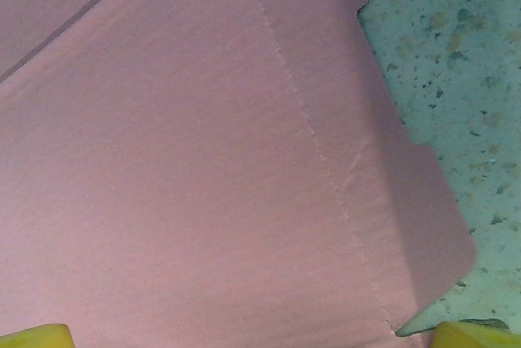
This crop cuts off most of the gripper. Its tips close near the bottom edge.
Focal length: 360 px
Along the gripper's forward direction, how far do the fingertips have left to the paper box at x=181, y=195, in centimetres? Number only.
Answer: 3.8
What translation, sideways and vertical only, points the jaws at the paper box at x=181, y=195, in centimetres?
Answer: left by 2.3 and up by 2.4
